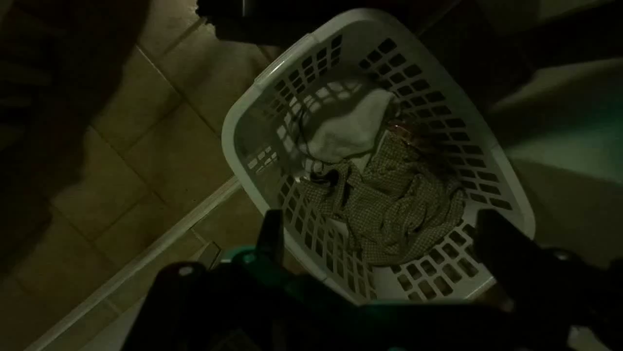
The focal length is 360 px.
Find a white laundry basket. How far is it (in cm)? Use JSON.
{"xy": [362, 44], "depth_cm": 69.7}
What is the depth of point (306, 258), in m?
0.691
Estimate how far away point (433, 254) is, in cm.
89.7
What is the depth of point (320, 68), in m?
0.758
